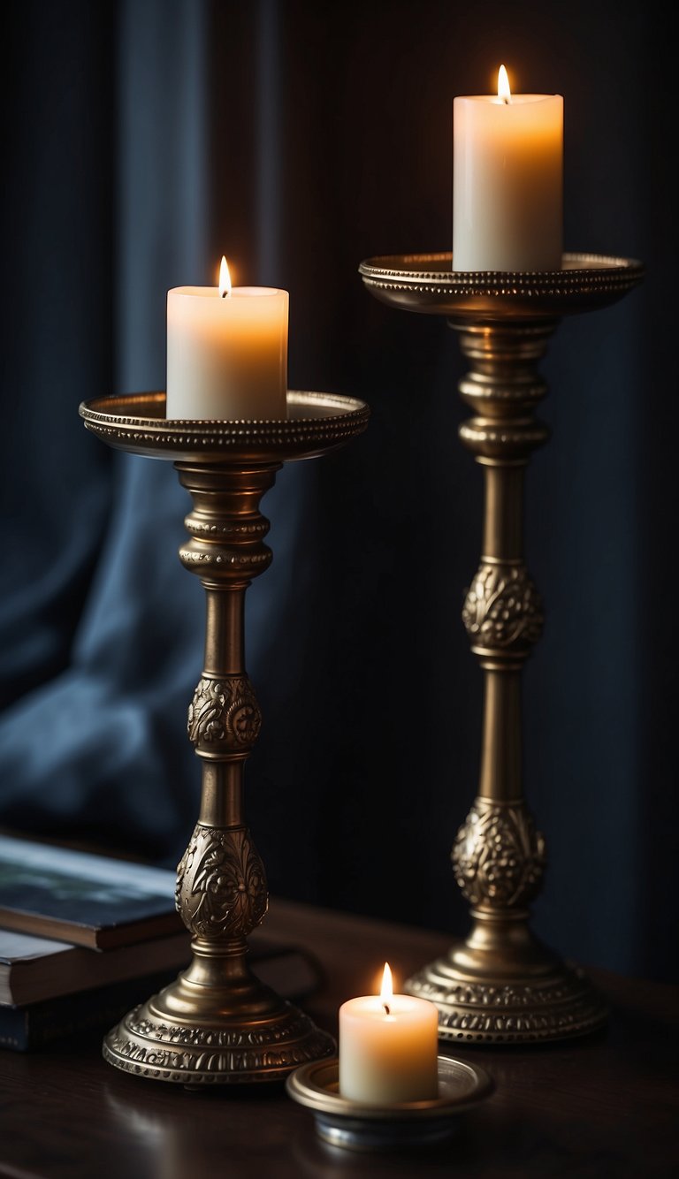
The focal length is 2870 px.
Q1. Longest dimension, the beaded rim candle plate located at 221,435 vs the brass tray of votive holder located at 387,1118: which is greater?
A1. The beaded rim candle plate.

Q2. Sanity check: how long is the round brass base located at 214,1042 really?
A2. Around 0.13 metres.

